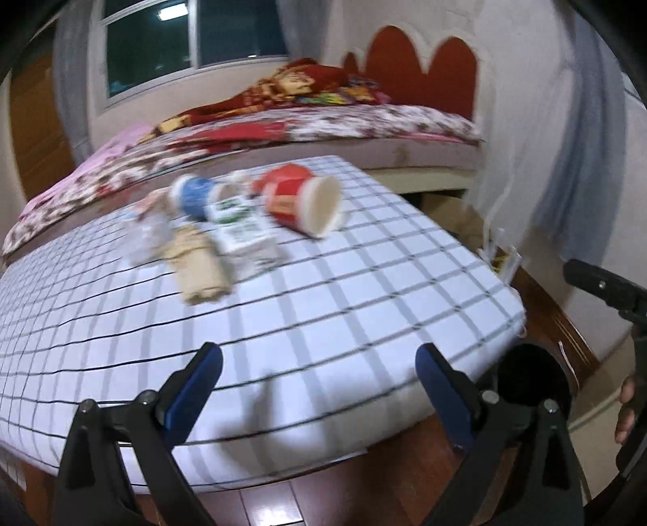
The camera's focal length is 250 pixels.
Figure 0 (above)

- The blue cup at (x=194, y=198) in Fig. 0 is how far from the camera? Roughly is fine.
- 302 mm
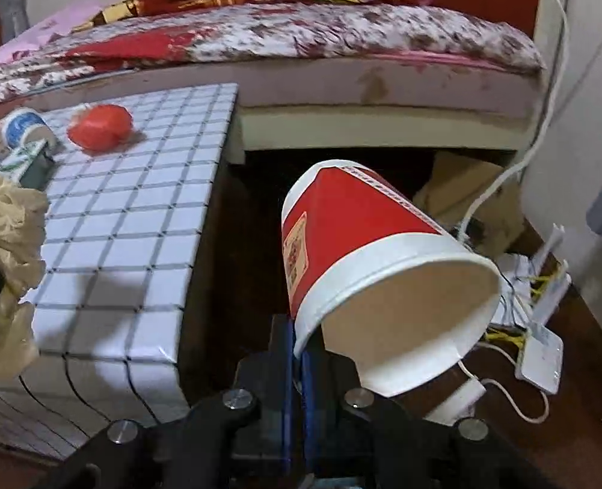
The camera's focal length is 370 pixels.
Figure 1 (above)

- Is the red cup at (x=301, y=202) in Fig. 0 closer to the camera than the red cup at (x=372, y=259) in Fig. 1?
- No
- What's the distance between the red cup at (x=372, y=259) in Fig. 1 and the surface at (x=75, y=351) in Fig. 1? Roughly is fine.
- 198 mm
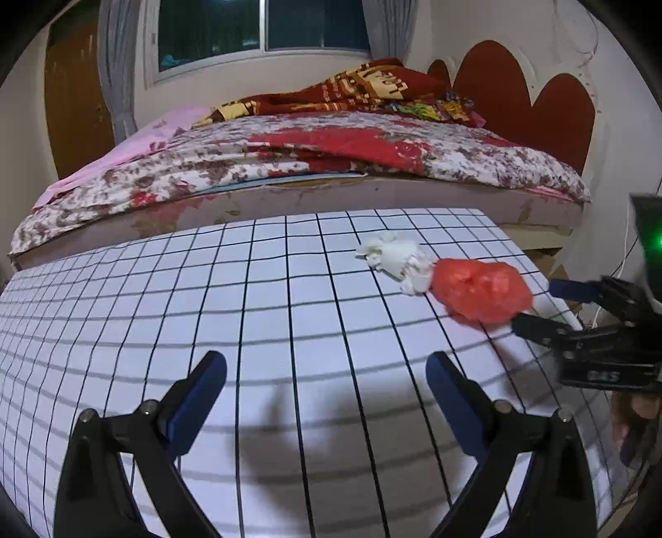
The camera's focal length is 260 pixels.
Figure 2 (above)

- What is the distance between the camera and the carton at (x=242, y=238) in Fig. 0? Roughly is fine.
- 222 mm
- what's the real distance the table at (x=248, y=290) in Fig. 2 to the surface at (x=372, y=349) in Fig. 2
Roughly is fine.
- 137 mm
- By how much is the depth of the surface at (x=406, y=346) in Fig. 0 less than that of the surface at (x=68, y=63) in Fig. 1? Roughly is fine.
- 416 mm
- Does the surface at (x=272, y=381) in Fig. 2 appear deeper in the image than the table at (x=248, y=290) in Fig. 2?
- No
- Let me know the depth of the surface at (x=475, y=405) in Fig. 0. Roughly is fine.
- 61 mm
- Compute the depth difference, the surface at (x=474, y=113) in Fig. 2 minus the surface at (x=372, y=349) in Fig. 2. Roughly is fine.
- 743 mm
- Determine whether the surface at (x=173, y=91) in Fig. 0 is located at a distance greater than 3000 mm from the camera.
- No
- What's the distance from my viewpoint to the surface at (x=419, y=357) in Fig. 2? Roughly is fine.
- 193 mm
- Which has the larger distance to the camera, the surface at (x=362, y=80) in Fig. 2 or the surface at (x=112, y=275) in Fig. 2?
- The surface at (x=362, y=80) in Fig. 2
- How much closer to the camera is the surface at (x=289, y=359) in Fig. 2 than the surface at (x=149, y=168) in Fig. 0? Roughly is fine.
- 276 mm
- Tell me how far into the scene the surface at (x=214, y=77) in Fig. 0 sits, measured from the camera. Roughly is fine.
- 1327 mm
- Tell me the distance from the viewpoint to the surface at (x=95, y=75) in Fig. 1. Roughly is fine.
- 603 mm
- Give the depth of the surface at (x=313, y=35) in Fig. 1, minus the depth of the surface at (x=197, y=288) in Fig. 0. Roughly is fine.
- 416 mm
